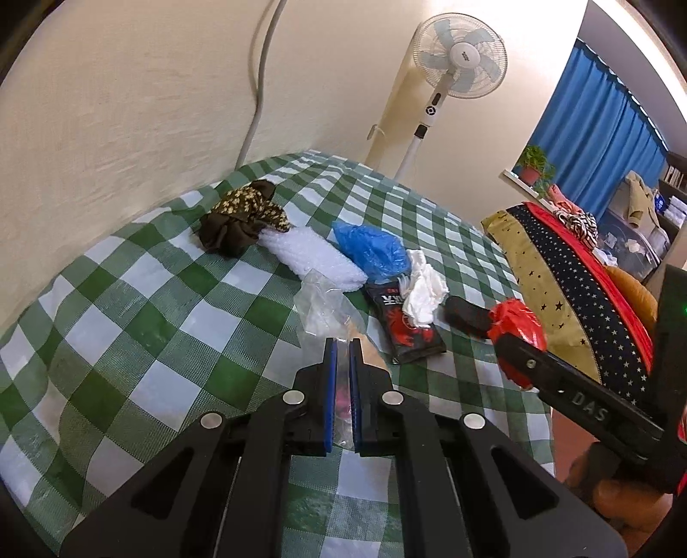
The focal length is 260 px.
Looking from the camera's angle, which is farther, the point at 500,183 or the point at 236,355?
the point at 500,183

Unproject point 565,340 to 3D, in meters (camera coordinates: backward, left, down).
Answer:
(-0.417, -0.486, 0.131)

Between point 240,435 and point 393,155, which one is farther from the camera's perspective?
point 393,155

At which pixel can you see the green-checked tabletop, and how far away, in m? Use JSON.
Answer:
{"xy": [129, 301], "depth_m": 0.126}

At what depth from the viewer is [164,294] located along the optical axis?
14.6cm

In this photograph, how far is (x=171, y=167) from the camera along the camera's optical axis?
200mm

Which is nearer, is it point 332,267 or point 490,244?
point 332,267

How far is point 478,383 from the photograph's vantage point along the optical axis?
0.688ft

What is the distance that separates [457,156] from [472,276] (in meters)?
1.251

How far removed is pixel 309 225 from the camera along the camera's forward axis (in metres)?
0.287

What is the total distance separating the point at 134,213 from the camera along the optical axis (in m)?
0.182

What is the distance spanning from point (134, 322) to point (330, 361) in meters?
0.123

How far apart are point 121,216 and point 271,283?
0.508 ft

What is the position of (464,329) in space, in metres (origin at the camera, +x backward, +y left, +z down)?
(-0.259, -0.129, 0.053)

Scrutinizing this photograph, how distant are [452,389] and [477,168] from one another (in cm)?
147.9

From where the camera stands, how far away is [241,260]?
0.212 meters

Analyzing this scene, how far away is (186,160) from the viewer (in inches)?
8.52

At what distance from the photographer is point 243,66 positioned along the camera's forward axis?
198mm

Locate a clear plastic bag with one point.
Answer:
[324,303]
